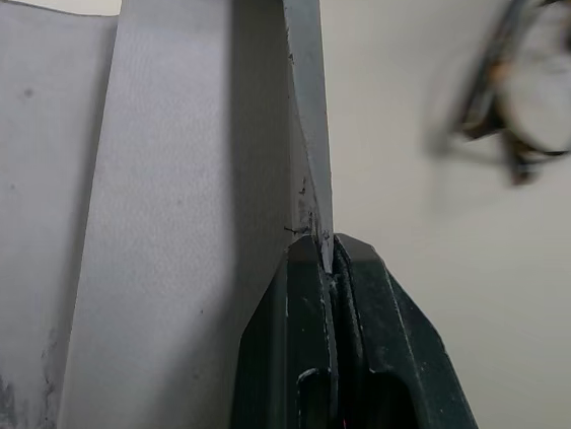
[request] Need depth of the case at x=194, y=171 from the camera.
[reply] 11.1 cm.
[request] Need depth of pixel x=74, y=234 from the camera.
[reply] 10.4 cm.
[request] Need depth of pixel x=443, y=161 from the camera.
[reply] 13.5 cm.
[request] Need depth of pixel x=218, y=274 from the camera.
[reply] 9.9 cm.
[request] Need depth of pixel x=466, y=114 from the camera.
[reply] 14.0 cm.
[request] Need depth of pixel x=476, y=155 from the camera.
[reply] 13.5 cm.
